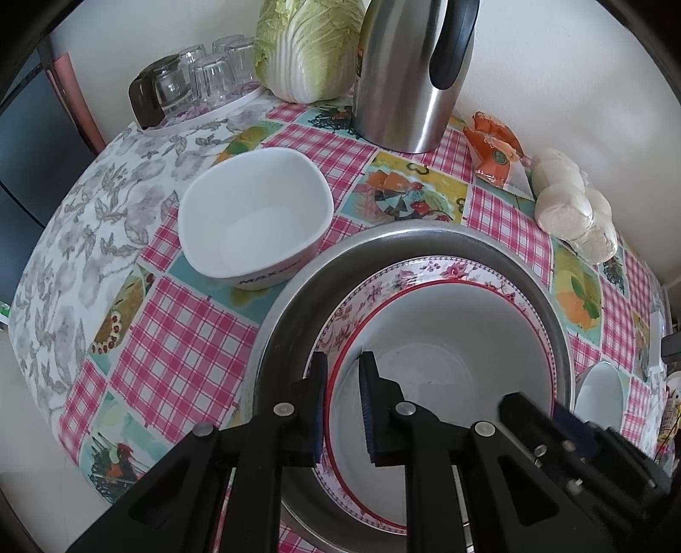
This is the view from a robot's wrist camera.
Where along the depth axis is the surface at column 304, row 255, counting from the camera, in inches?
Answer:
It's roughly 6.4 inches from the lens.
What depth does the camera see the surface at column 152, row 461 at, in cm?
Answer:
Close to 14.4 centimetres.
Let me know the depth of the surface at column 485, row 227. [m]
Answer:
Close to 0.241 metres.
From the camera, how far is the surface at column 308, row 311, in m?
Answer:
Looks like 0.142 metres.
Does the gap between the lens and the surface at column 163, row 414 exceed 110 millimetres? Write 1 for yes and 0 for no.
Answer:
1
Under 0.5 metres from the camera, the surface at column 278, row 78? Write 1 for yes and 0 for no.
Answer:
1
